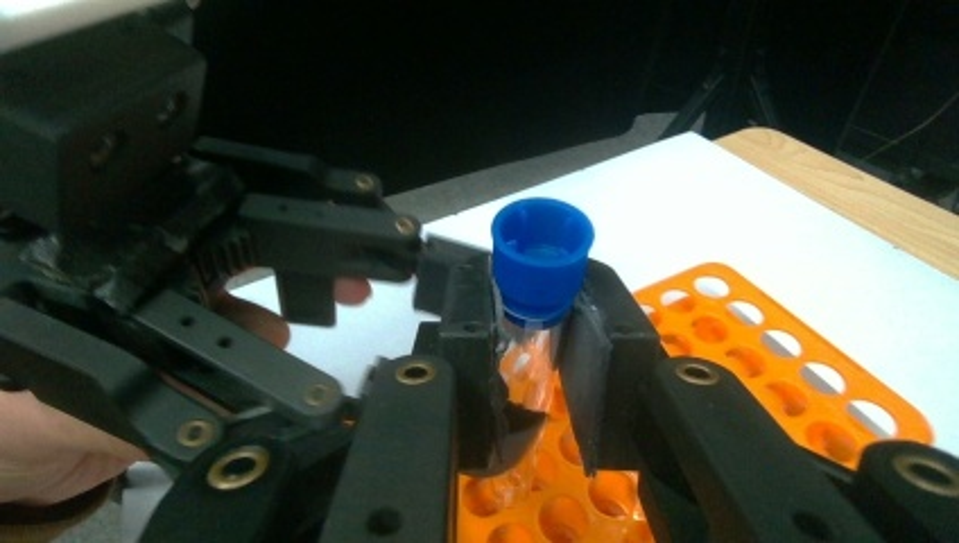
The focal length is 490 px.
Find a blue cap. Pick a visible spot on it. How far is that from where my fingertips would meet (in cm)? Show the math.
Where the fingertips would meet: pixel (517, 299), depth ≈ 11.2 cm
Blue cap: pixel (541, 227), depth ≈ 7.2 cm
Forward = object depth − fingertip depth = 7.2 − 11.2 = -4.0 cm
Right of the fingertips ≈ 0.0 cm
Down from the fingertips ≈ -1.3 cm
Distance = √(forward² + right² + down²) = √((-4.0)² + 0.0² + (-1.3)²) = 4.2 cm
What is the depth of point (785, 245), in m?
0.350
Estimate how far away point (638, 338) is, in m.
0.069
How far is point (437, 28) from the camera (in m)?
1.058
